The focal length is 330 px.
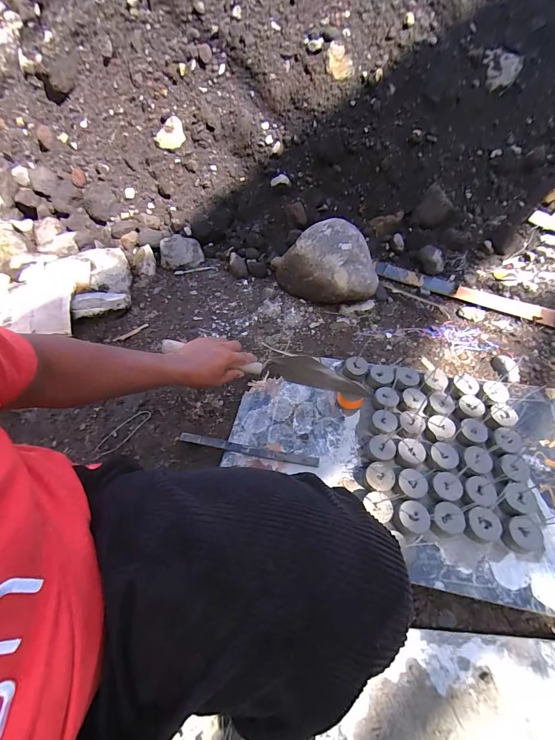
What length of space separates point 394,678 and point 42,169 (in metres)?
1.74

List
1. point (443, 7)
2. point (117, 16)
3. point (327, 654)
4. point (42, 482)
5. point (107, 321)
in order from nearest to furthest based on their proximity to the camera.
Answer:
point (327, 654), point (42, 482), point (107, 321), point (117, 16), point (443, 7)

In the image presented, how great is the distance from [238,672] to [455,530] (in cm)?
49.1

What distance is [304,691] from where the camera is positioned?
0.654 feet

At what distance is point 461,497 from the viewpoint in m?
0.59

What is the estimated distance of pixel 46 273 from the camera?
104.8 centimetres

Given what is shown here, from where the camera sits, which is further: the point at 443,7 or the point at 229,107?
the point at 443,7

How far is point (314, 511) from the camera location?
0.804 ft

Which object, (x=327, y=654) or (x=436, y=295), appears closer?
(x=327, y=654)

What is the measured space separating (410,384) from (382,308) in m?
0.33

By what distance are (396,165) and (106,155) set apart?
39.20 inches

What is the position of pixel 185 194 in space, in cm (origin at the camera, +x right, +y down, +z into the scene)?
(-30.6, -58.9, 109.6)

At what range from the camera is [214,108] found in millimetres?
1062

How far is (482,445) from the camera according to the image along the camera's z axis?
2.118 ft

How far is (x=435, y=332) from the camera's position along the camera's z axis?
913mm

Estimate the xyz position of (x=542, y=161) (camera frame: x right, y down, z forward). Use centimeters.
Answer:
(102.8, -81.0, 127.2)

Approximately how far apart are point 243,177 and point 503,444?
107.1 centimetres

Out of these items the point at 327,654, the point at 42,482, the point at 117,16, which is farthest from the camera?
the point at 117,16

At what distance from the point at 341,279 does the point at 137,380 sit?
0.62 m

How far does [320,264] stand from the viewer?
0.89 meters

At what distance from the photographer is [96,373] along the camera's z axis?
0.46 metres

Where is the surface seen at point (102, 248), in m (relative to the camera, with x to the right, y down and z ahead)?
(-0.587, -0.407, 1.101)

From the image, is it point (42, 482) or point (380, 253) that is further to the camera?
point (380, 253)
